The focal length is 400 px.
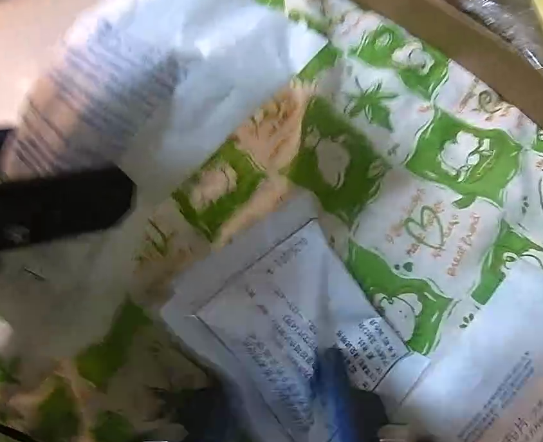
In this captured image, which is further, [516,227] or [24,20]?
[24,20]

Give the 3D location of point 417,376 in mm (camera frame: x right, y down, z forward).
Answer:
(49, 52, 121)

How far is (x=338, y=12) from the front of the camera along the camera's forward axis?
0.609 ft

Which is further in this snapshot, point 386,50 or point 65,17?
point 65,17

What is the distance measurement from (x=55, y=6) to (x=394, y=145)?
6.569 feet

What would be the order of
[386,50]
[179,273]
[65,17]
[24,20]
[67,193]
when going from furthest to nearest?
[24,20] > [65,17] > [386,50] > [179,273] > [67,193]

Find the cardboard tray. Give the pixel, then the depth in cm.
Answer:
(513, 59), 12.7 cm

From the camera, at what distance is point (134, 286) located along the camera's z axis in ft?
0.489

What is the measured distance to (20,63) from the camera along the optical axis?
1.341 m

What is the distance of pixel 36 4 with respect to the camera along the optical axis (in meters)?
1.610

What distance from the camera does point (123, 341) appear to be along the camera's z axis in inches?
5.51

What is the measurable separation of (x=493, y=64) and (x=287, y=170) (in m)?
0.100

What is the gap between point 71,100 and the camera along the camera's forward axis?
9.1cm

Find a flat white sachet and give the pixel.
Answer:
(281, 336)

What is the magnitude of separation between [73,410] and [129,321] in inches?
1.83

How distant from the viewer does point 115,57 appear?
0.087 metres

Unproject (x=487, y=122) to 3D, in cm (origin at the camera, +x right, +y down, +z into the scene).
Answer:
(9.2, -4.4, 15.0)

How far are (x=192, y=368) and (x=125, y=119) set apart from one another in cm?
8.8

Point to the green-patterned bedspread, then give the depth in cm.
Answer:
(468, 156), 14.5 cm

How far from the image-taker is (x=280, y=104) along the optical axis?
17.0 centimetres
